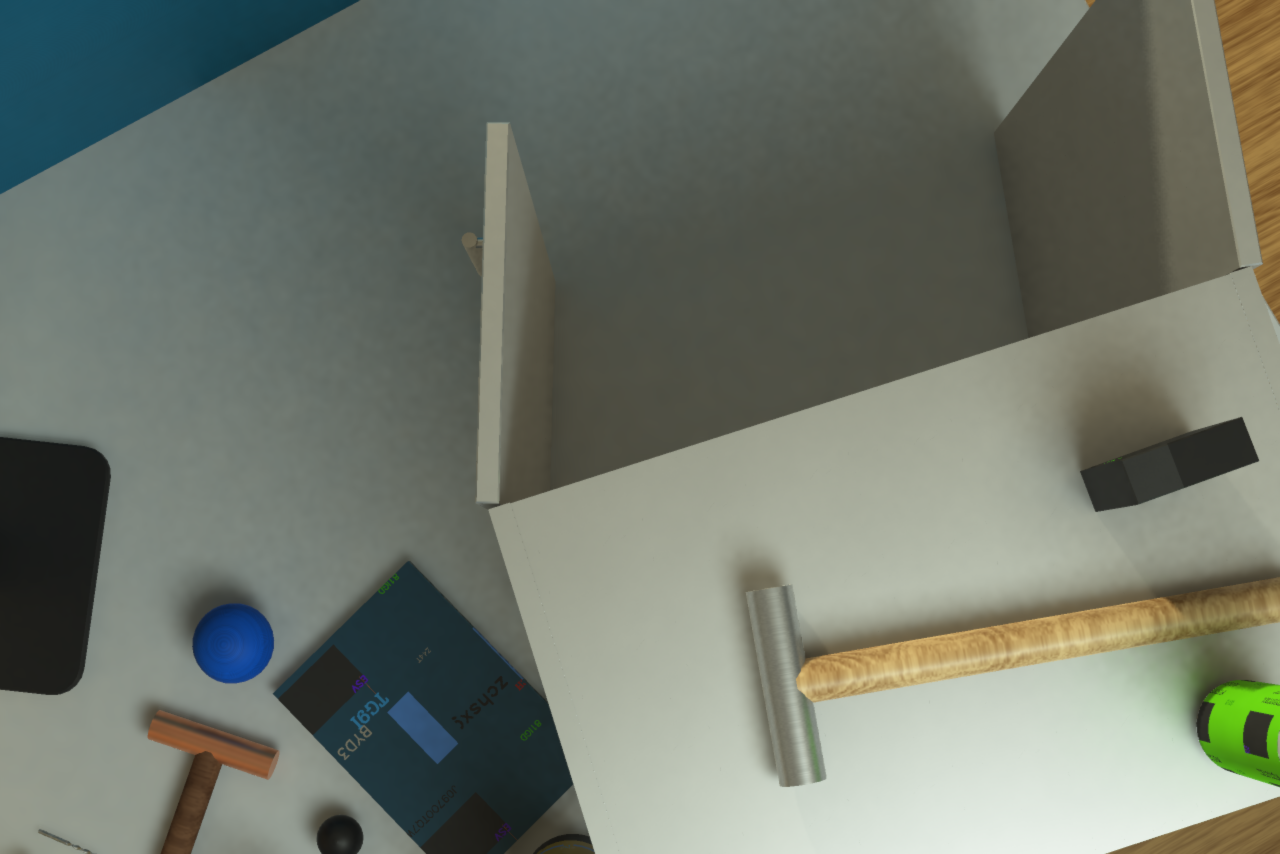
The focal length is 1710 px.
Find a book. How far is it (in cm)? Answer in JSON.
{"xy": [431, 721], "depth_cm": 148.7}
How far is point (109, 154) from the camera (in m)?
1.55
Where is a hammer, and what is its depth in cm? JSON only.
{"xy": [964, 654], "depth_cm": 95.5}
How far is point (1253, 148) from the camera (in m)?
2.51
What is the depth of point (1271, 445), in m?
0.99
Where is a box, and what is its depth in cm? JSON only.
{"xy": [1170, 465], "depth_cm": 90.5}
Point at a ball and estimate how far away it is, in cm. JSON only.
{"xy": [340, 835], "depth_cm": 145.3}
